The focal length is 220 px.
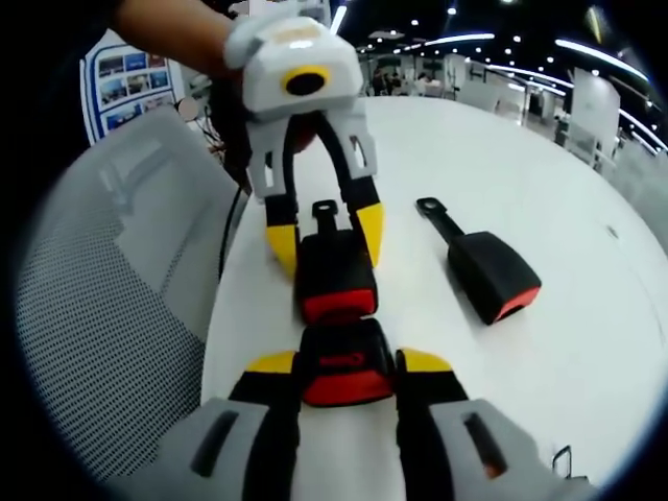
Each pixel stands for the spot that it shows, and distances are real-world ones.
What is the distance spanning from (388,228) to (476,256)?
0.302 ft

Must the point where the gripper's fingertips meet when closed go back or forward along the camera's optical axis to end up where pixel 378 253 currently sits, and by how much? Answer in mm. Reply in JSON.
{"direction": "forward", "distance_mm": 43}

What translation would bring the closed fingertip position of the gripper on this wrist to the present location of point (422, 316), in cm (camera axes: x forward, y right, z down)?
(1.5, 5.1, -2.0)

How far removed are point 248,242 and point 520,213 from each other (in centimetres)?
32.8

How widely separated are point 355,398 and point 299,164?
1.178ft

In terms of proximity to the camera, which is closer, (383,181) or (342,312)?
(342,312)

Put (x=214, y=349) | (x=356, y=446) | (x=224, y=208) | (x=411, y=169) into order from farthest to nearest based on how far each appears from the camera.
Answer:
(x=411, y=169), (x=224, y=208), (x=214, y=349), (x=356, y=446)

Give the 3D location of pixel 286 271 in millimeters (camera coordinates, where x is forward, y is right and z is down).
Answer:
(184, -47, 13)

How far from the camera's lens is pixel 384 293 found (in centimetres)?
15.8

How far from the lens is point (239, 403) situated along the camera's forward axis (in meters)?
0.061

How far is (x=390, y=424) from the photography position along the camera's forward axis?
0.094m

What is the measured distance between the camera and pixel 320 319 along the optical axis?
0.419 ft

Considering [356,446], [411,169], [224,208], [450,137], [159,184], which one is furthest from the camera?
[450,137]

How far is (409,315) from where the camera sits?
14.3 cm

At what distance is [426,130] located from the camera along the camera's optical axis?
47.0 cm

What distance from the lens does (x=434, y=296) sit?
15.0cm

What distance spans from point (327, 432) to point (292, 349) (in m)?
0.060

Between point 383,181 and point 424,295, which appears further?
point 383,181

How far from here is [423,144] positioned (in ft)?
1.270

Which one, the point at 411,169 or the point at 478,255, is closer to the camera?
the point at 478,255

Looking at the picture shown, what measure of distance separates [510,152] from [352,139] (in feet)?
1.632

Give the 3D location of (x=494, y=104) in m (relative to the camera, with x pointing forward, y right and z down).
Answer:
(0.894, 0.973, -0.966)

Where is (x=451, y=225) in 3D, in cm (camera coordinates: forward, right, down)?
(19.2, 10.6, -2.9)

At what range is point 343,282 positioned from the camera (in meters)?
0.131

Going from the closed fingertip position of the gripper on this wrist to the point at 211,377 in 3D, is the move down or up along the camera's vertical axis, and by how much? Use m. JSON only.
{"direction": "down", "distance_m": 0.024}

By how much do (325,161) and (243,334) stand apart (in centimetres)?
30.6

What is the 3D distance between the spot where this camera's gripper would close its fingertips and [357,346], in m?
0.027
